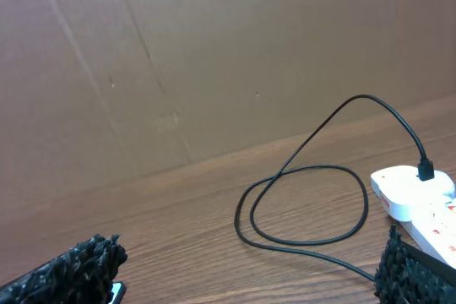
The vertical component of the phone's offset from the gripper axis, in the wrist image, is 9.1 inches down.
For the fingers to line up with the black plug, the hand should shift 7.1 inches to the right.
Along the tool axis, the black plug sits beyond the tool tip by 7.1 inches.
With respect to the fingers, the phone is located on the left.
